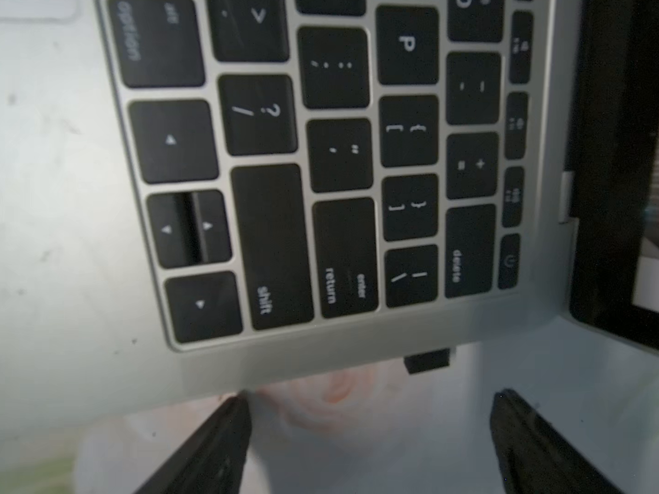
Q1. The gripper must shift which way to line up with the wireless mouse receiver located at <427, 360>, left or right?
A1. Right!

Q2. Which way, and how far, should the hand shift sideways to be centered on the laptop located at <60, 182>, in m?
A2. It comes to 0.068m left.

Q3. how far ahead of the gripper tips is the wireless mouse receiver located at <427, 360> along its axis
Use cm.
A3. That'd be 1.5cm.

